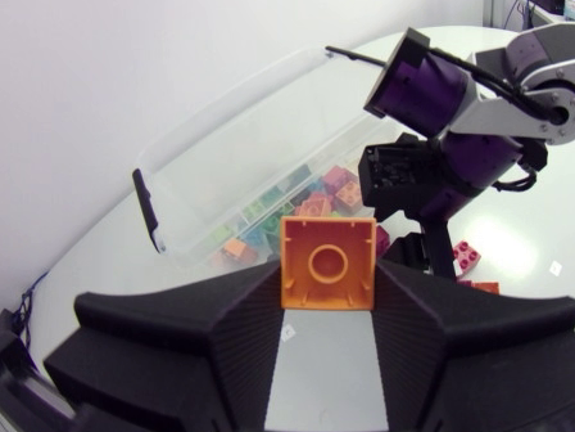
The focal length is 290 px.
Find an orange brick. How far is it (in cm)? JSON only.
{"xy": [329, 261], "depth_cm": 9.9}
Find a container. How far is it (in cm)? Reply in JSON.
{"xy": [236, 107], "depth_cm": 34.3}
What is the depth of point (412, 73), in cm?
16.6
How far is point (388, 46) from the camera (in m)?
0.71
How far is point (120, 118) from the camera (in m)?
0.46
